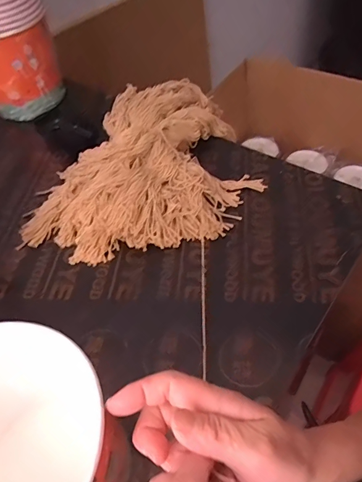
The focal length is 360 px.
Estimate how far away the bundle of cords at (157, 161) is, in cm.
53.4
